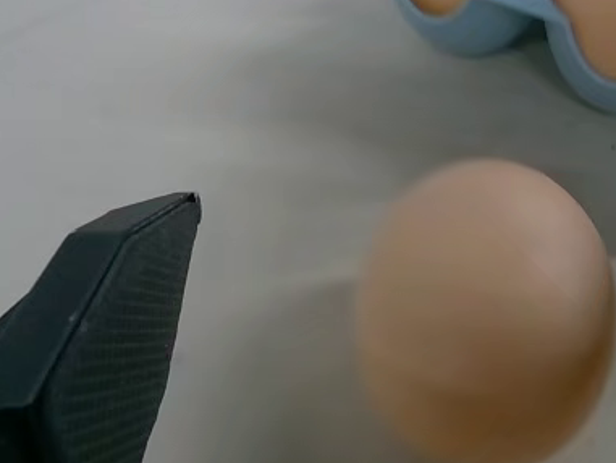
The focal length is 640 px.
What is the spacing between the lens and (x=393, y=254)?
89mm

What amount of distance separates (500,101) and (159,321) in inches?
4.21

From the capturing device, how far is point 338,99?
159 millimetres

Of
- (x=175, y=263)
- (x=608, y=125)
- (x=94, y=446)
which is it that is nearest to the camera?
(x=94, y=446)

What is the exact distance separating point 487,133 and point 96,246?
10.3 cm

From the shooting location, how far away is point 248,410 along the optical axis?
105 millimetres

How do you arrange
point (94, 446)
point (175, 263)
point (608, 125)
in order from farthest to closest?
point (608, 125)
point (175, 263)
point (94, 446)

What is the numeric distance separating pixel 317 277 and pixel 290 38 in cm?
8.4

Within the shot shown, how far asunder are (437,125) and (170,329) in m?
0.089

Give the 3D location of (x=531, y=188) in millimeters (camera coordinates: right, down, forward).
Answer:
(31, -6, 86)

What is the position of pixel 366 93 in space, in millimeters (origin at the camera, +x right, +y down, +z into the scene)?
(15, -35, 161)

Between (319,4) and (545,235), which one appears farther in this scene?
(319,4)

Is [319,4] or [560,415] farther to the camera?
[319,4]

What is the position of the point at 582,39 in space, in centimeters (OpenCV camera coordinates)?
(5.8, -4.1, 12.7)

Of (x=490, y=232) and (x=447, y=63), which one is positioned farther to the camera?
(x=447, y=63)

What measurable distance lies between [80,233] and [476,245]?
0.049m

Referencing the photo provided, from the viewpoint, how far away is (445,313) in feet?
0.267

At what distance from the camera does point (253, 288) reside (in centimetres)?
12.1

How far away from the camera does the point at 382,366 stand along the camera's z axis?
87 mm

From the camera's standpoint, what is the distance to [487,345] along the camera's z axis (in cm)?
7.9

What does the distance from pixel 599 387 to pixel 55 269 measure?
7.0 centimetres

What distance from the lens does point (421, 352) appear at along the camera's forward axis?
0.272 feet

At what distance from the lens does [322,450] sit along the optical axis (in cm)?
10.1
